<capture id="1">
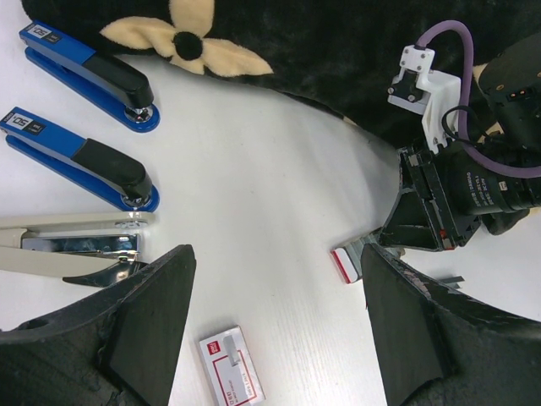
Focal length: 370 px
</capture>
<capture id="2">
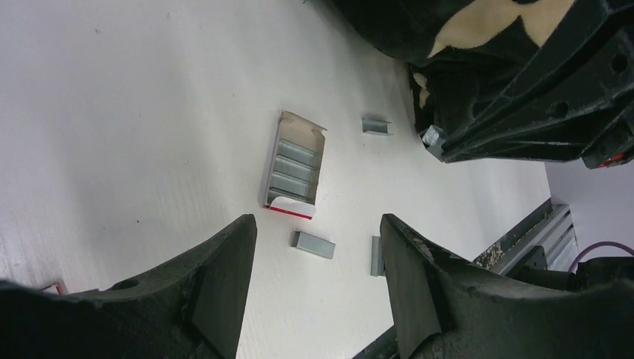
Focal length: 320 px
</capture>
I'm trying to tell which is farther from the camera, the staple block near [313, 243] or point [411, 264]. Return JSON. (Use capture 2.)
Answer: {"value": "staple block near [313, 243]"}
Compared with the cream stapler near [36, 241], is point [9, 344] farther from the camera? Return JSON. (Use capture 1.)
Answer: {"value": false}
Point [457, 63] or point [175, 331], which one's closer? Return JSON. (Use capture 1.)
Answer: {"value": "point [175, 331]"}
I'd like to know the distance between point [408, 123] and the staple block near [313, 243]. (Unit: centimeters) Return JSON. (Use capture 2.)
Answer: {"value_cm": 18.1}
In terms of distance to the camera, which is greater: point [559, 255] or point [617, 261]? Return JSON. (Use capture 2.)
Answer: {"value": "point [559, 255]"}
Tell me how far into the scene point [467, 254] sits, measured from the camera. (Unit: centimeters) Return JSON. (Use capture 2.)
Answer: {"value_cm": 40.3}
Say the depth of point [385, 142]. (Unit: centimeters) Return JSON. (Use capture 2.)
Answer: {"value_cm": 32.6}
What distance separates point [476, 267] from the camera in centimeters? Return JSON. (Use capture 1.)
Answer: {"value_cm": 42.6}
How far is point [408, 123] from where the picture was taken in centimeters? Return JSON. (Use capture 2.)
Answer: {"value_cm": 35.4}
